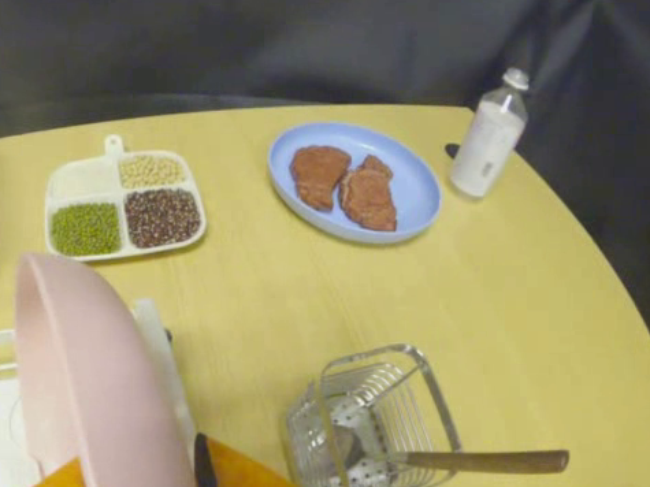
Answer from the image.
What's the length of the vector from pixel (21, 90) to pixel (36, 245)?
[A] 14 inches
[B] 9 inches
[A] 14 inches
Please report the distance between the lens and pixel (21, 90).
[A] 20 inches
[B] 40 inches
[A] 20 inches
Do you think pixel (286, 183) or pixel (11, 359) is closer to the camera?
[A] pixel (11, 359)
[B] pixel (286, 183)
[A] pixel (11, 359)
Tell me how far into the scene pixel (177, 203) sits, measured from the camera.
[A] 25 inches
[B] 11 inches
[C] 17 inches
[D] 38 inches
[C] 17 inches
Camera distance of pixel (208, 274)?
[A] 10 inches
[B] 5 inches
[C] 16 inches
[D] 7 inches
[C] 16 inches
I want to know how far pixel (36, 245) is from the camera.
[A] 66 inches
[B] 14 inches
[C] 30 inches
[B] 14 inches
